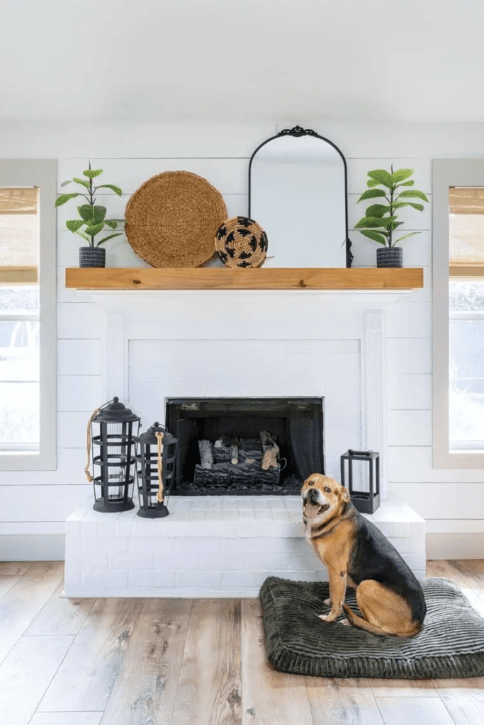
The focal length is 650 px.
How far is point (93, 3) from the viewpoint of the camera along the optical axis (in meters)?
2.37

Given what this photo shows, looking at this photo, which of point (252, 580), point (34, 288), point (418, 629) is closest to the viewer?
point (418, 629)

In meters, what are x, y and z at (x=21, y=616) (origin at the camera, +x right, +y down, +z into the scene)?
(-0.96, 1.11, 2.82)

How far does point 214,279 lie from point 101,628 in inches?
64.5

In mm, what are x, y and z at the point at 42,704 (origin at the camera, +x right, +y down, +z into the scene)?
(-654, 1119, 2111)

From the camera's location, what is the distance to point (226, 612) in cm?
285

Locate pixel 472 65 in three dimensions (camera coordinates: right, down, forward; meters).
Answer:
(1.03, -1.34, 2.90)

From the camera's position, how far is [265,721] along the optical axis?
201cm

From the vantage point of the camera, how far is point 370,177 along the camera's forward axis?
3.47 m

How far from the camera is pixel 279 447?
3537 mm

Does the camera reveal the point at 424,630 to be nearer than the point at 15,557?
Yes

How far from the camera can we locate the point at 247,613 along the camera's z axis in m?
2.84

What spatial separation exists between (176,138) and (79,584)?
2.36m

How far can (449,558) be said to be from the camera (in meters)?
3.59

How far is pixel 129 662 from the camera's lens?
2.37 m

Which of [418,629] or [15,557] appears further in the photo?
[15,557]

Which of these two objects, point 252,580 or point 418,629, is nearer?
point 418,629

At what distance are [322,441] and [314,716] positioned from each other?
1.60 meters

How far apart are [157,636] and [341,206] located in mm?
2313

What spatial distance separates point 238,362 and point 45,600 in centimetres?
150

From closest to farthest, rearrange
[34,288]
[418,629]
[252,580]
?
[418,629], [252,580], [34,288]

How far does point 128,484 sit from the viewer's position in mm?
3279

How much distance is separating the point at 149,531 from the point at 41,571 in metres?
0.79
